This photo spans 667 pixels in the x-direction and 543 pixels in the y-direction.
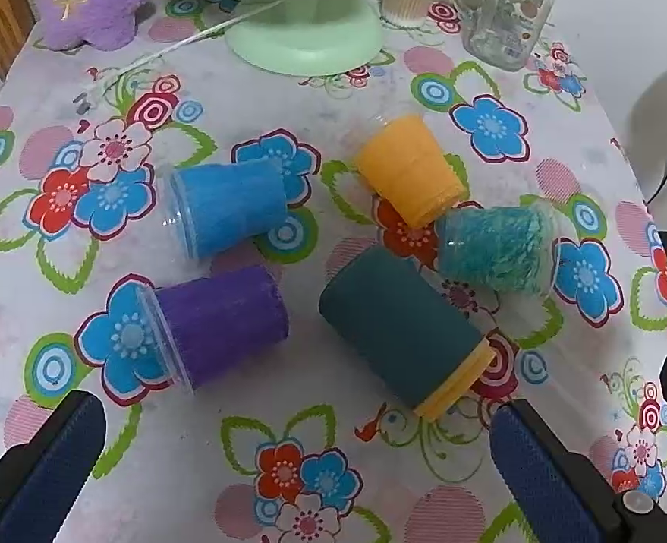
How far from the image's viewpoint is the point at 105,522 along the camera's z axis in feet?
0.828

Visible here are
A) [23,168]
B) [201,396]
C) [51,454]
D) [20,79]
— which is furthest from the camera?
[20,79]

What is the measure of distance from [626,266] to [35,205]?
548mm

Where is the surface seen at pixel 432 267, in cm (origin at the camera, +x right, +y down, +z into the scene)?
(7.8, -0.3, 36.0)

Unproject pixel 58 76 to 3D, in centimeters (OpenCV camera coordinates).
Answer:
(-30.1, -21.7, 41.8)

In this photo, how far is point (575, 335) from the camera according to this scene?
1.138 feet

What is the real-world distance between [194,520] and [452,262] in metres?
0.247

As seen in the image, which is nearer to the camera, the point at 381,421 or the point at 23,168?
the point at 381,421

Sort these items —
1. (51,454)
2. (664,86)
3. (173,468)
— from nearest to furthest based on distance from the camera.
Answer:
(51,454) < (173,468) < (664,86)

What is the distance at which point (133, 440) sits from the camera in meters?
0.280

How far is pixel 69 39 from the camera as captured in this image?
0.421m

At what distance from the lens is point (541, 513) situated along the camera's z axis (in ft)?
0.281

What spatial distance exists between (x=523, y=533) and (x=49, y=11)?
0.659 metres

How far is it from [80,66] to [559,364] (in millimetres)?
556

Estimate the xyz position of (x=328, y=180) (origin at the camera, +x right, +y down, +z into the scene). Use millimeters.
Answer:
(-3, -76, 387)

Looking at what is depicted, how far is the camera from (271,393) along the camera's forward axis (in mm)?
307

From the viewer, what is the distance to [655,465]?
0.302 meters

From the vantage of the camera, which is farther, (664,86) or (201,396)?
(664,86)

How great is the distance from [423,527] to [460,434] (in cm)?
7.0

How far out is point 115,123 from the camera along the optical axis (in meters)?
0.394

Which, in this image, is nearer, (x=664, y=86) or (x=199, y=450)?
(x=199, y=450)

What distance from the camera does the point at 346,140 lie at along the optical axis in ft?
1.337

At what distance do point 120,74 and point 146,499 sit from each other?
402 mm
